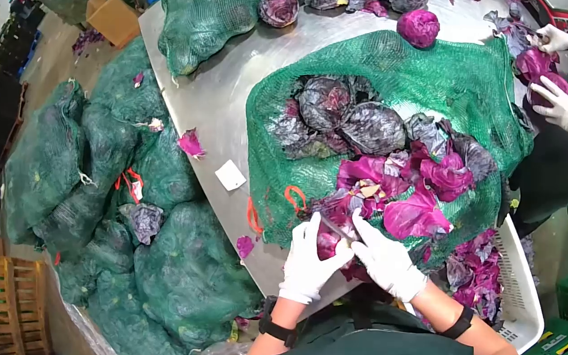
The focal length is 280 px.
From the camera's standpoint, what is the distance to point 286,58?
27.51 inches

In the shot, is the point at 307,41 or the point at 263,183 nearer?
the point at 263,183

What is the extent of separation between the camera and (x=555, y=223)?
91.3 cm

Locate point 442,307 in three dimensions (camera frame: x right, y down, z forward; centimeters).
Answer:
(23.0, 19.5, 32.6)

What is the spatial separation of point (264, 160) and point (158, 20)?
33.47 inches

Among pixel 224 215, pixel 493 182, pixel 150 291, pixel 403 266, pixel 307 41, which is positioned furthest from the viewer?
pixel 150 291

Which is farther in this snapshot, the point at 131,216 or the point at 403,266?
the point at 131,216

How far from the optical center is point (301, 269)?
0.434 meters

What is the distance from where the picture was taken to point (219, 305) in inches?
35.11

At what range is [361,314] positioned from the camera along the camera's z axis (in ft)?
1.661

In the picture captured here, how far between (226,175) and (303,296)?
338 mm

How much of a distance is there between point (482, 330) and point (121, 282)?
1.207 meters

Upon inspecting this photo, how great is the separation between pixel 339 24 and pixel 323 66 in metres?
0.263

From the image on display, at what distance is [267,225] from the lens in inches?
21.04

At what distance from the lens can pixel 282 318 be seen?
384mm

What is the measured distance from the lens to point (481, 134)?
494mm

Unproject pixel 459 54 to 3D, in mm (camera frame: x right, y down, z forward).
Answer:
(414, -306, 517)

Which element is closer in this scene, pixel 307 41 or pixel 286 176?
pixel 286 176

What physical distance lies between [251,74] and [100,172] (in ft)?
1.917

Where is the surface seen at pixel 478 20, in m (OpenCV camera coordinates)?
(0.549, -0.470, 0.554)

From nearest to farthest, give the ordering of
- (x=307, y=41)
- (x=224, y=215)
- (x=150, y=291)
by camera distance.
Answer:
1. (x=224, y=215)
2. (x=307, y=41)
3. (x=150, y=291)

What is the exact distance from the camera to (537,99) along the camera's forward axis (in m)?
0.420

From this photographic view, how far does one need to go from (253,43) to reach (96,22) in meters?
2.509
